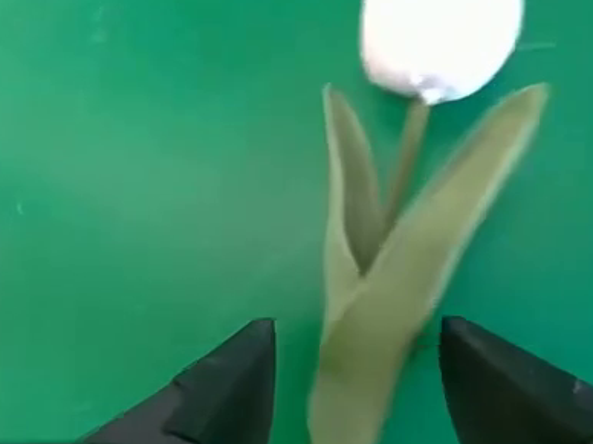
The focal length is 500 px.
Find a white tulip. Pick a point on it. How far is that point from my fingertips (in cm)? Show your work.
Where the fingertips would meet: pixel (365, 335), depth ≈ 10.9 cm
White tulip: pixel (437, 34), depth ≈ 10.7 cm
Forward = object depth - fingertip depth = 10.7 - 10.9 = -0.2 cm
Right of the fingertips ≈ 1.6 cm
Down from the fingertips ≈ -6.5 cm
Total distance = √(forward² + right² + down²) = √((-0.2)² + 1.6² + (-6.5)²) = 6.7 cm
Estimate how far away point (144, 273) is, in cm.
14.3
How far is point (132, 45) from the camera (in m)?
0.155
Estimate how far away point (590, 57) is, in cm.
12.0
